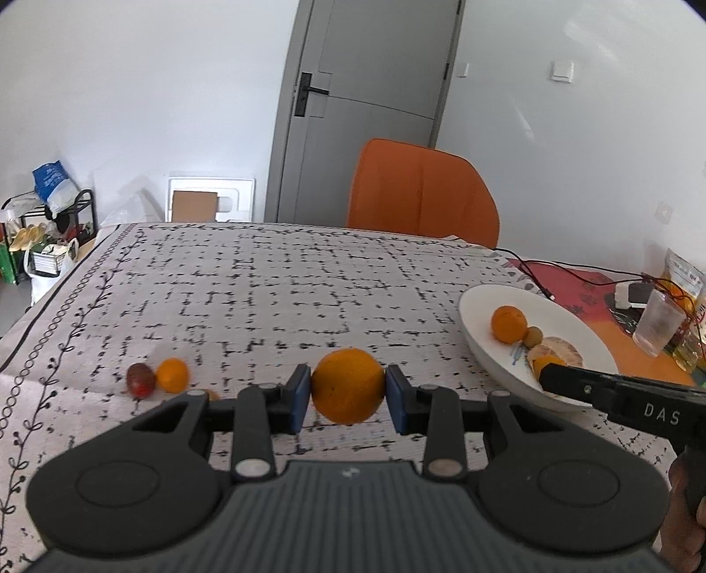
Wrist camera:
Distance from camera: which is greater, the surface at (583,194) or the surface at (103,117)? the surface at (103,117)
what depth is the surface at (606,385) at 0.124 metres
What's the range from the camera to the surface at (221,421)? 0.087 metres
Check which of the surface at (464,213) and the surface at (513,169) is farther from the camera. the surface at (513,169)
